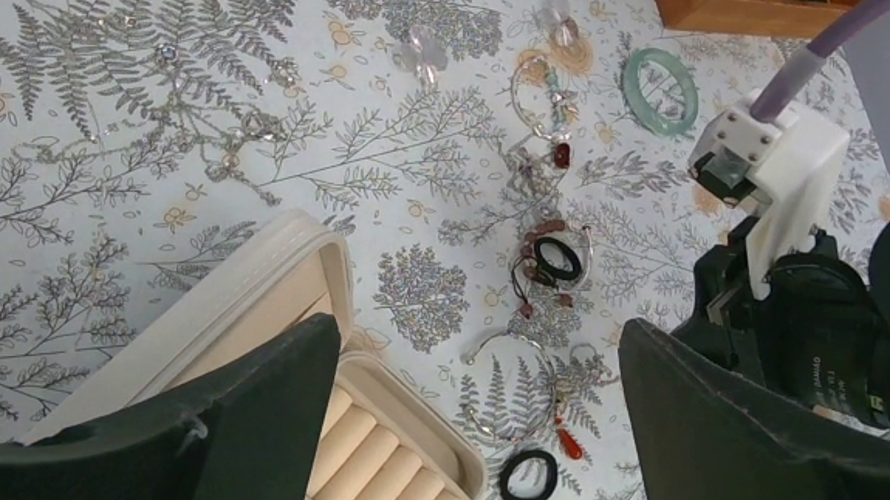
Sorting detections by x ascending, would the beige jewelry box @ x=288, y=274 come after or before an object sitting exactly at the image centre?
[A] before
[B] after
[A] before
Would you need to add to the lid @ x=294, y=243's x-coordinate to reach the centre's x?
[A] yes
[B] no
[A] yes
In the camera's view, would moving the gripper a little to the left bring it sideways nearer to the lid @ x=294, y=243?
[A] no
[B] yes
[B] yes
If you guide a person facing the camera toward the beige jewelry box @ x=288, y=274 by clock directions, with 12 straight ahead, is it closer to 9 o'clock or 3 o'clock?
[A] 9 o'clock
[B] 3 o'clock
[B] 3 o'clock
